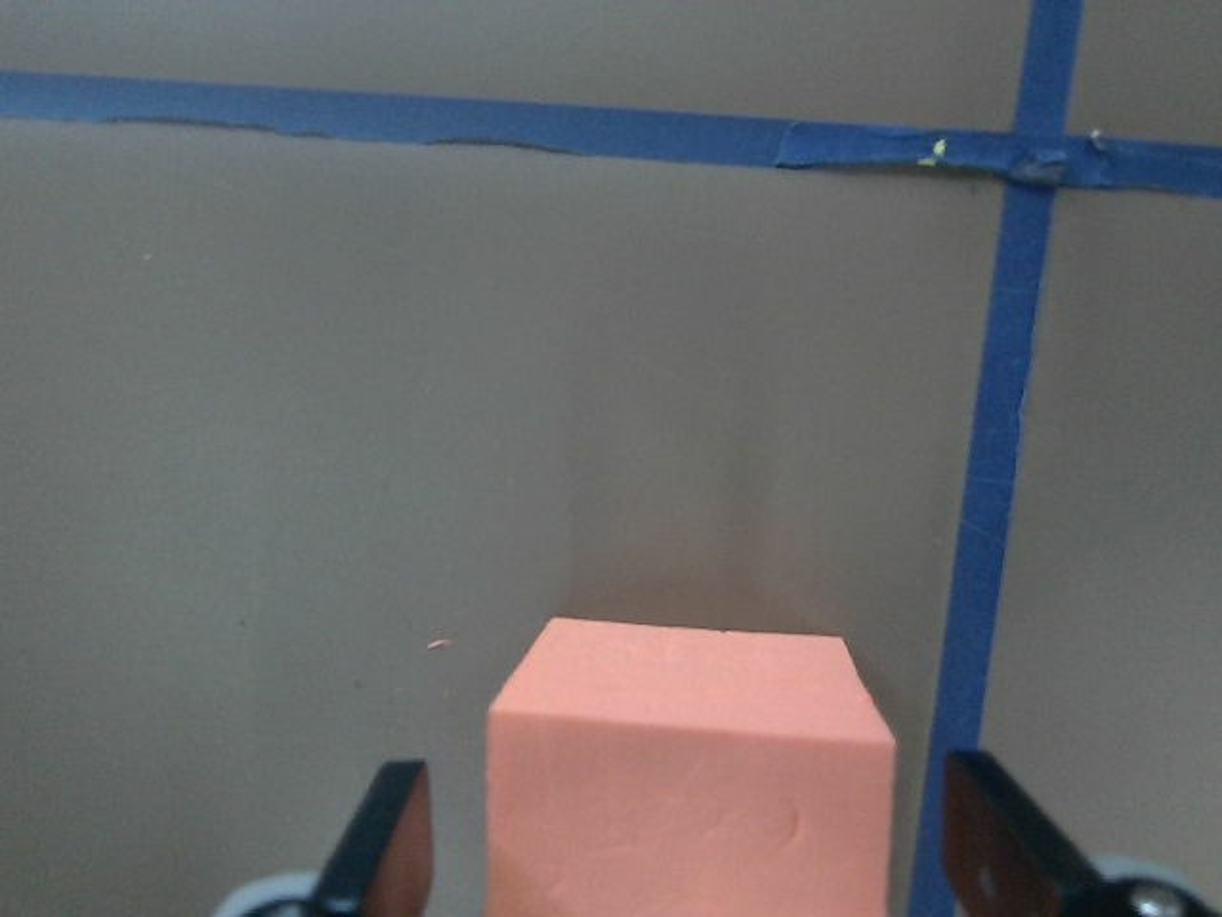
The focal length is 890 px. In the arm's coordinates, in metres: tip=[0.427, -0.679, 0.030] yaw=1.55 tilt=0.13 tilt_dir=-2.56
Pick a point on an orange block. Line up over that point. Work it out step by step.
Orange block: at (680, 772)
Where the gripper would land: (680, 781)
Error right in the picture ≈ 0.001 m
Error up in the picture ≈ 0.012 m
Picture right, in the arm's axes = (cos(yaw), sin(yaw)) = (cos(1.55), sin(1.55)) = (0.021, 1.000)
Picture up, in the arm's axes = (-sin(yaw), cos(yaw)) = (-1.000, 0.021)
Move = error right × picture right + error up × picture up = 0.001 × (0.021, 1.000) + 0.012 × (-1.000, 0.021) = (-0.012, 0.001) m
Target = tip + move = (0.427, -0.679) + (-0.012, 0.001) = (0.415, -0.678) m
Length of the move = √((-0.012)² + 0.001²) = 0.012 m
Lined up to begin with (within 0.02 m)? 0.012 < 0.02, so yes
